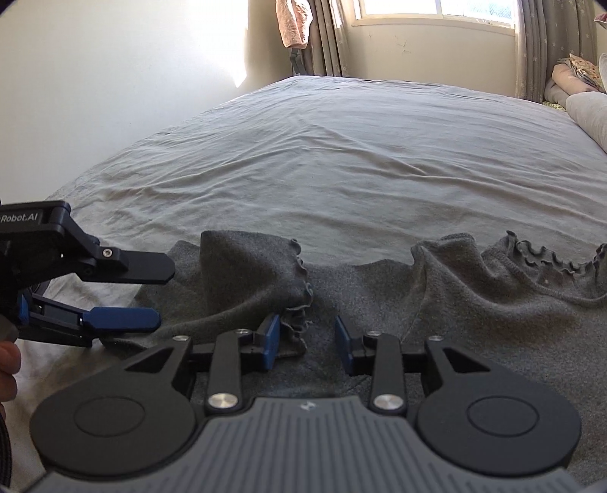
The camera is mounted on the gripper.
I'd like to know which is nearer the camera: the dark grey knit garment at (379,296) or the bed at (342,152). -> the dark grey knit garment
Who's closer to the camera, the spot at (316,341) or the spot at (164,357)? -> the spot at (164,357)
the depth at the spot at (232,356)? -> 7.7 cm
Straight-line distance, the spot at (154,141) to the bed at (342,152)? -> 61.5 cm
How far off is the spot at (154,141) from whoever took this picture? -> 70.5 cm
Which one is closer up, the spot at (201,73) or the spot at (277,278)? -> the spot at (277,278)
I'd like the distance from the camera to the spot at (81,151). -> 102.6 cm
